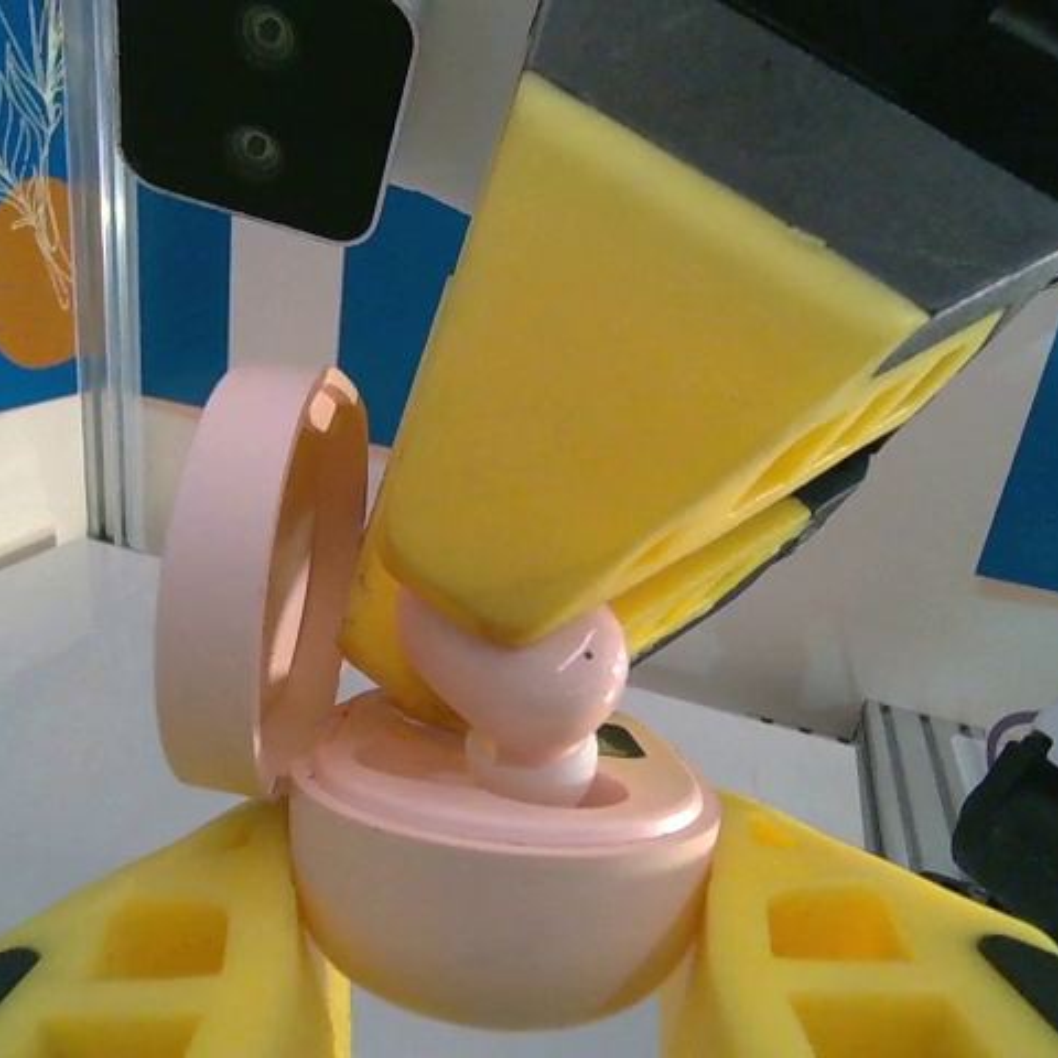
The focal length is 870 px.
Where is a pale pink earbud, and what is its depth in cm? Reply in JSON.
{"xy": [538, 699], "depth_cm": 6.7}
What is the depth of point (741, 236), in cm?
5.8
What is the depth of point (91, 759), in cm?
52.4
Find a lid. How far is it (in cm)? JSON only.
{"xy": [267, 508], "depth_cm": 7.0}
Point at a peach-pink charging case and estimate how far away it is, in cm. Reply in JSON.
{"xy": [479, 909], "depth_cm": 7.0}
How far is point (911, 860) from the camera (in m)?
0.526
